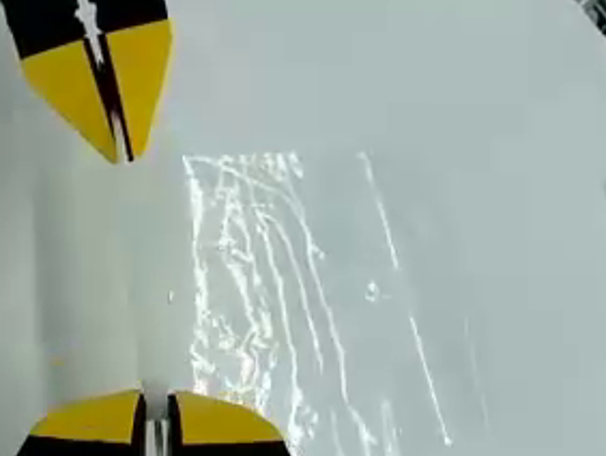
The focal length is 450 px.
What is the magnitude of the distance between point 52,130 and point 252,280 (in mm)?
121

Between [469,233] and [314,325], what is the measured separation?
13.2 cm

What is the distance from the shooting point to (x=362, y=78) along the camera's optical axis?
12.20 inches

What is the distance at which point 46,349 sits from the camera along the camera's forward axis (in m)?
0.151

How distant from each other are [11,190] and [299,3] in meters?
0.262

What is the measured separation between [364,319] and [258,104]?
0.436 ft

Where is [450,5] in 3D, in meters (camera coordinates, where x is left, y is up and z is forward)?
(-0.186, 0.238, 0.459)

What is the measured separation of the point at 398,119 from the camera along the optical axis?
0.304 metres

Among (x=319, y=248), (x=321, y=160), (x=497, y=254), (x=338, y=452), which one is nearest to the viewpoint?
(x=338, y=452)

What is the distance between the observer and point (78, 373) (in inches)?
6.03

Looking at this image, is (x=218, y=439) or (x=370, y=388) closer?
(x=218, y=439)

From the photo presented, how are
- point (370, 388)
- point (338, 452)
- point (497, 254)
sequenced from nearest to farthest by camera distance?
point (338, 452) < point (370, 388) < point (497, 254)

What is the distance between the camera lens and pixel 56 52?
0.118 meters

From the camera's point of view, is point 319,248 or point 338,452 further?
point 319,248

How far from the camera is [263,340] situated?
19.3 centimetres

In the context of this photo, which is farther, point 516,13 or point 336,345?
point 516,13

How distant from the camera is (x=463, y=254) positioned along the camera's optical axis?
0.270m

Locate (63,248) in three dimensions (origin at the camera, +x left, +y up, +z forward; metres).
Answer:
(0.099, -0.010, 0.171)

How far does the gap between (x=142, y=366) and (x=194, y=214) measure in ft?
0.245

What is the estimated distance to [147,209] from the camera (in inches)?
7.74

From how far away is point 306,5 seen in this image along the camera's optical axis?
33.3 cm

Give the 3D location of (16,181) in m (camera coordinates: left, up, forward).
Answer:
(0.127, 0.019, 0.173)

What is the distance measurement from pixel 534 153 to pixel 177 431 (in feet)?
1.256
